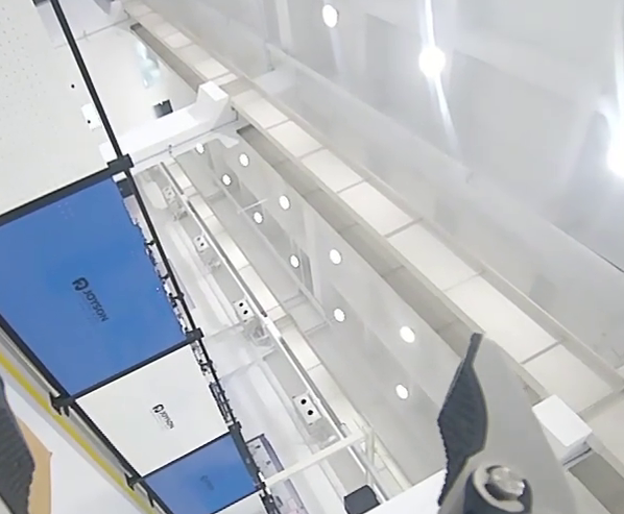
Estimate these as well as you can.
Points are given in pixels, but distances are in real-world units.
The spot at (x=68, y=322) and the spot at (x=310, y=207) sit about 5.0 meters from each other.
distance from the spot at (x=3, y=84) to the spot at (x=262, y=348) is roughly 5.8 meters
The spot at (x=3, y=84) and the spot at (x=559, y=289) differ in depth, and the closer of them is the spot at (x=3, y=84).
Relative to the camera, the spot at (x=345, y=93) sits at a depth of 6.7 meters.
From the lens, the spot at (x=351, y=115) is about 6.8 meters away.
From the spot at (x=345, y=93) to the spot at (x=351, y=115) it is 0.3 meters.
